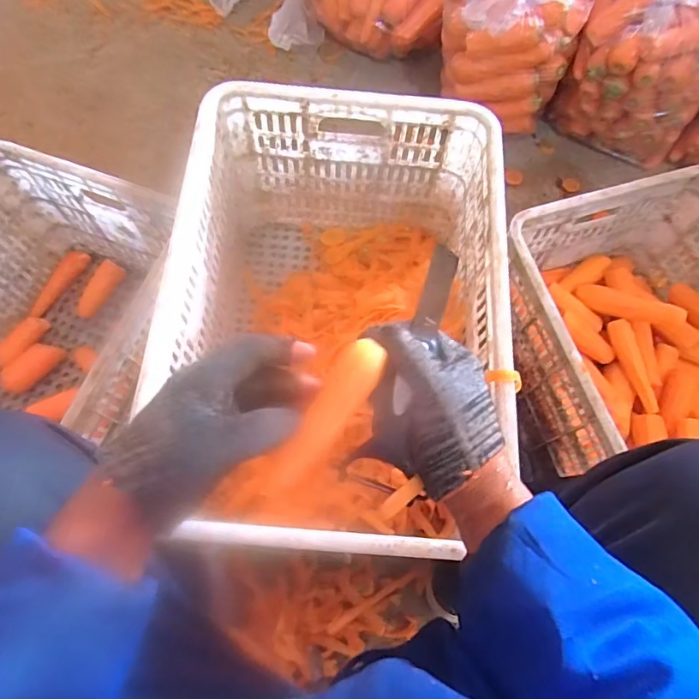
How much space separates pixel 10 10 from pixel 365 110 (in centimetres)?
103.0

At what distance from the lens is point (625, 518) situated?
39.0 centimetres

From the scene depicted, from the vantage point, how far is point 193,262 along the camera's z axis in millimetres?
672

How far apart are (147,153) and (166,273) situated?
68.6 centimetres

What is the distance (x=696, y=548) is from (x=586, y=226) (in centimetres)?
57.0

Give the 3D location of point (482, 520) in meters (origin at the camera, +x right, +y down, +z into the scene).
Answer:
(0.090, 0.115, 0.344)

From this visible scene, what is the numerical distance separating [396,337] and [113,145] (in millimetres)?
1070

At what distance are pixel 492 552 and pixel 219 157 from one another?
68.4 cm

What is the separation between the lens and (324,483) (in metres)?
0.738

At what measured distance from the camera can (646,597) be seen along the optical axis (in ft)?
1.022

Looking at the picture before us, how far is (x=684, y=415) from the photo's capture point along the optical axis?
30.97 inches

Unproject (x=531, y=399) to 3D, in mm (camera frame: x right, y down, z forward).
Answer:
(290, 80, 811)

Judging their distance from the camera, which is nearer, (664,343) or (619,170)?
(664,343)

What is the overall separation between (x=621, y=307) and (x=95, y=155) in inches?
43.88

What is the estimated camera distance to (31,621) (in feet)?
0.889

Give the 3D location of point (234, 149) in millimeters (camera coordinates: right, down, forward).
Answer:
(-185, -320, 817)

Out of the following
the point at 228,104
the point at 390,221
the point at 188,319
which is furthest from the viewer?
the point at 390,221

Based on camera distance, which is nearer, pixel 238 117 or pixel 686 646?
pixel 686 646

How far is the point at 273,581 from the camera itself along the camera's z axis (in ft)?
2.607

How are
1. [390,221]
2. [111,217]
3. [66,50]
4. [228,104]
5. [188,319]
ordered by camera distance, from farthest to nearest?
1. [66,50]
2. [390,221]
3. [111,217]
4. [228,104]
5. [188,319]

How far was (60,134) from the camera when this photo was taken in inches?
44.11

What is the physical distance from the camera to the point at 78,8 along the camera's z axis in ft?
3.957

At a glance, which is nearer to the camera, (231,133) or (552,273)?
(231,133)
